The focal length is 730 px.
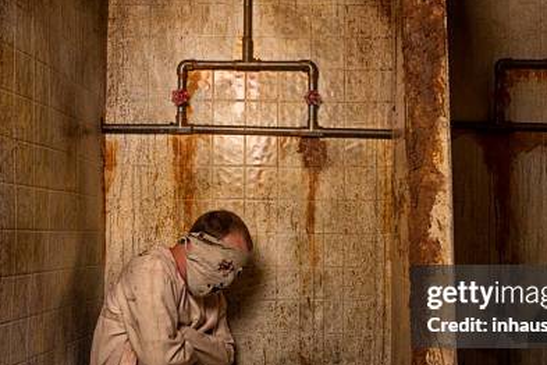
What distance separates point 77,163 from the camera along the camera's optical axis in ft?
10.2

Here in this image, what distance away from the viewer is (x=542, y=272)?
338 centimetres

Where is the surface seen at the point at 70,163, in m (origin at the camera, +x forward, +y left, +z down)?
(3.02, 0.82, -0.07)

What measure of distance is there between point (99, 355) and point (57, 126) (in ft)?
3.01

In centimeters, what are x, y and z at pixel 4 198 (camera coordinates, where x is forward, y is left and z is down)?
(242, 86, 5)

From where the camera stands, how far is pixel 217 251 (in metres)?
2.89

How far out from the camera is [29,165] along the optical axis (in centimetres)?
262

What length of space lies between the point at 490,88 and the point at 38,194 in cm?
206

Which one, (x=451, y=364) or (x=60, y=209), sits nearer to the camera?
(x=451, y=364)

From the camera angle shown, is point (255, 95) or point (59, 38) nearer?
point (59, 38)

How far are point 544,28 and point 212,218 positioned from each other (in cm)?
185

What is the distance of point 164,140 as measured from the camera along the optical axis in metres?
3.48

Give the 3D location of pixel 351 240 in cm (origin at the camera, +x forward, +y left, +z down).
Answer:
(341, -37, 27)

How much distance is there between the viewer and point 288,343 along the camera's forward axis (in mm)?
3408

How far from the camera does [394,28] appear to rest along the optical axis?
10.4ft

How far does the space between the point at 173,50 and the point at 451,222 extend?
1.81 meters

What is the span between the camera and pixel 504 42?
135 inches

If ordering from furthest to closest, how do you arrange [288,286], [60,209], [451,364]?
[288,286] → [60,209] → [451,364]

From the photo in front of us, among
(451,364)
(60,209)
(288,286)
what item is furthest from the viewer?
(288,286)

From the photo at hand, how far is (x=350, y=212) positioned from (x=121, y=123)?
1.15m

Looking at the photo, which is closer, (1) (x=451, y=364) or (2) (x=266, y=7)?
(1) (x=451, y=364)

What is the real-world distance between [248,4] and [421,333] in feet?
6.27

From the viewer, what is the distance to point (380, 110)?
11.3 ft
